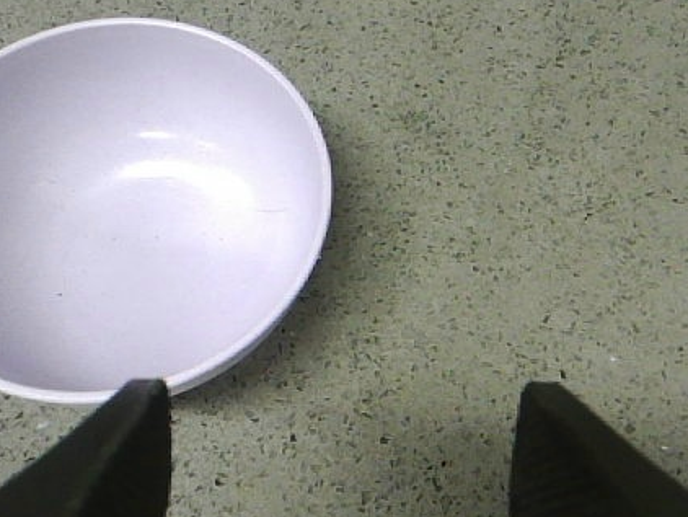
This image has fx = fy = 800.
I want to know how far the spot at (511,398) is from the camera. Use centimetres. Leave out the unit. 28.3
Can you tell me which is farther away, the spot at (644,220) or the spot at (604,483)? spot at (644,220)
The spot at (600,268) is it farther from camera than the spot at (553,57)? No
